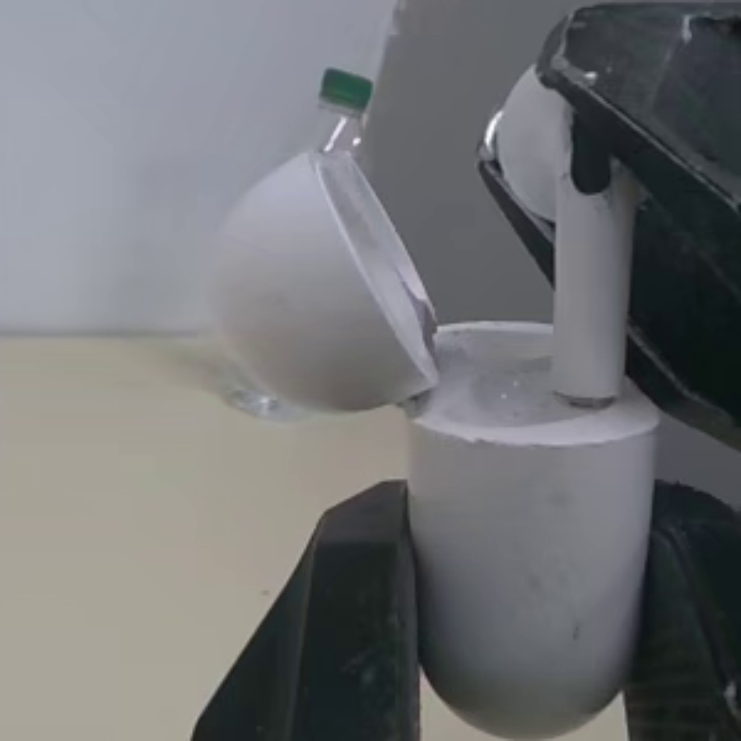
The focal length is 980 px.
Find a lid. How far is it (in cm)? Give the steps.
Position in the image: (307, 290)
Edges: (264, 179), (361, 409)
Span in pixels = √((361 - 264)² + (409 - 179)²) = 250 px
Actual span ≈ 2.0 cm
Distance from the camera = focal length · actual span / span in pixels = 980 · 2.0 / 250 = 7.8 cm
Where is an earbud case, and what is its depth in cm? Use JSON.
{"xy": [529, 613], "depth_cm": 7.6}
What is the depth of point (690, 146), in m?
0.06
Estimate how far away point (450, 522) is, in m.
0.08
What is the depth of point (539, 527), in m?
0.07
